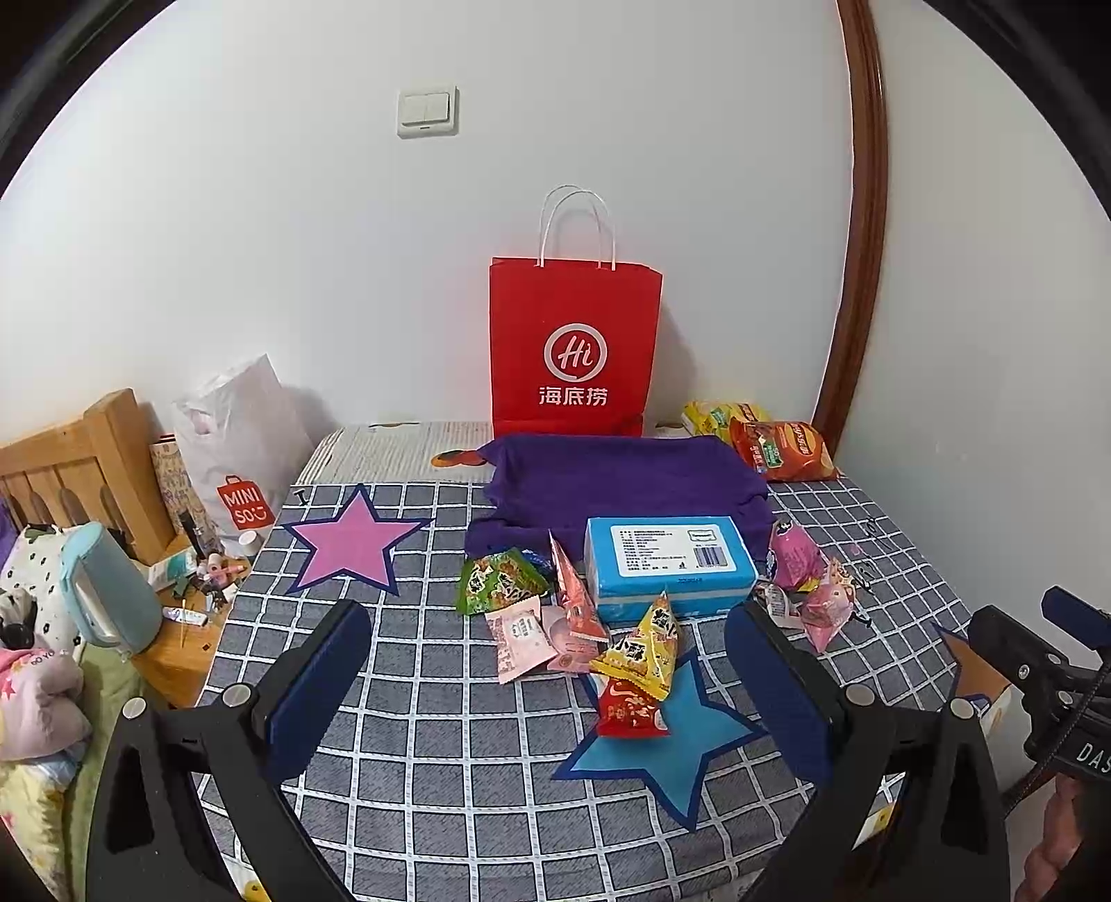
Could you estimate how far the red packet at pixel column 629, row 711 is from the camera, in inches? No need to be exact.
Maybe 11 inches.
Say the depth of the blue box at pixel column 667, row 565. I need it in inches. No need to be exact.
Depth: 14 inches.
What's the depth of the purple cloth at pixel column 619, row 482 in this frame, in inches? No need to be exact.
Approximately 22 inches.
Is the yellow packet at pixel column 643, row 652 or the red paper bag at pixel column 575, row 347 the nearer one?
The yellow packet, by the look of it.
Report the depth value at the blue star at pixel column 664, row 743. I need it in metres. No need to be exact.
I'd estimate 0.27 metres.
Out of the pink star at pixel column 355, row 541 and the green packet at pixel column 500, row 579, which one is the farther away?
It's the pink star.
